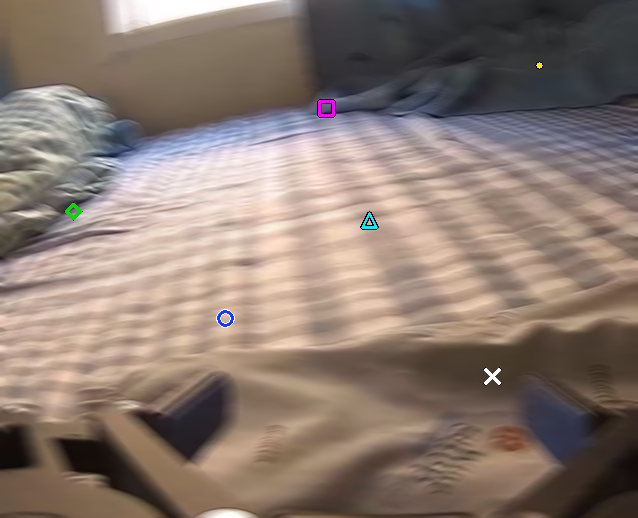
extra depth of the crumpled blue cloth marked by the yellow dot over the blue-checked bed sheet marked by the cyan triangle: 565 millimetres
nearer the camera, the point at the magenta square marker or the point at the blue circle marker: The point at the blue circle marker
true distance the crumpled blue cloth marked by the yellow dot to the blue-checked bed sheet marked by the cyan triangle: 843 millimetres
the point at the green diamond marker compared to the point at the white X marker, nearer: The point at the white X marker
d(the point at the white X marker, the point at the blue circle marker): 196 millimetres
